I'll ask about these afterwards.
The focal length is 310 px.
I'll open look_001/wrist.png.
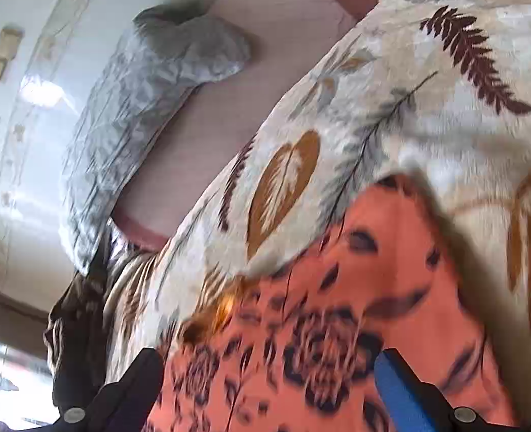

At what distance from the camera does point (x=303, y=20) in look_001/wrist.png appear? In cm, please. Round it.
47

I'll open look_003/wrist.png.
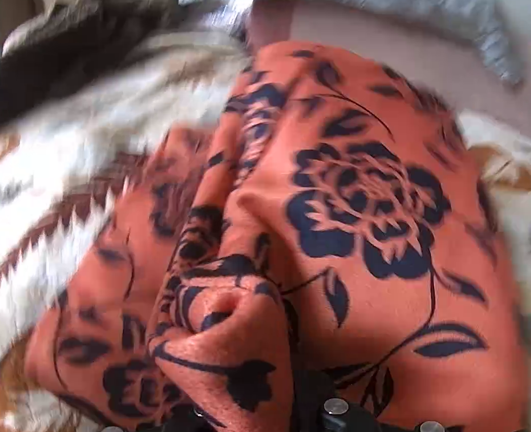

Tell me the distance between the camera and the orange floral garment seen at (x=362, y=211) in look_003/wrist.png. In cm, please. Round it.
12

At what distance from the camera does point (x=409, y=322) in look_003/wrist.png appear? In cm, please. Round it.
10

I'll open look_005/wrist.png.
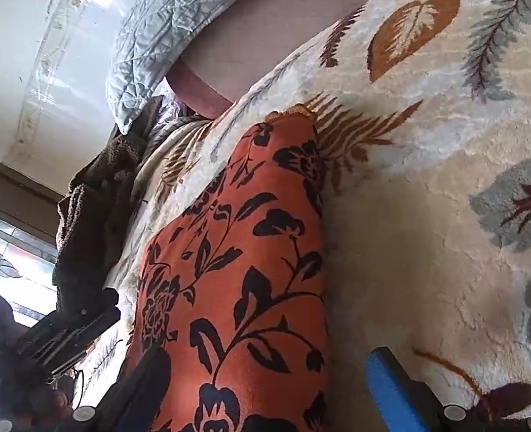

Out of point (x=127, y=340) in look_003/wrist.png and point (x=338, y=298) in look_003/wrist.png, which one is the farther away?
point (x=127, y=340) in look_003/wrist.png

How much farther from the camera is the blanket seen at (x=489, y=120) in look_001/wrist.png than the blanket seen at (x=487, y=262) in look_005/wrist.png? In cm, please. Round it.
7

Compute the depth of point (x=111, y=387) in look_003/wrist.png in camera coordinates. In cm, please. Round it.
12

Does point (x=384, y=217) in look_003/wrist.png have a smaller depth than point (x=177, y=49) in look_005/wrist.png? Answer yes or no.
Yes.

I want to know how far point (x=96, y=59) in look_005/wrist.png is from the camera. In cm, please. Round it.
82

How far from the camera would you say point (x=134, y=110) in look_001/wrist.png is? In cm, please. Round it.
50

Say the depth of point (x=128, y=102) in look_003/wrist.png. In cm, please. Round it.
38

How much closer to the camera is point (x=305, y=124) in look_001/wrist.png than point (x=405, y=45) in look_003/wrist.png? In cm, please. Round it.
7

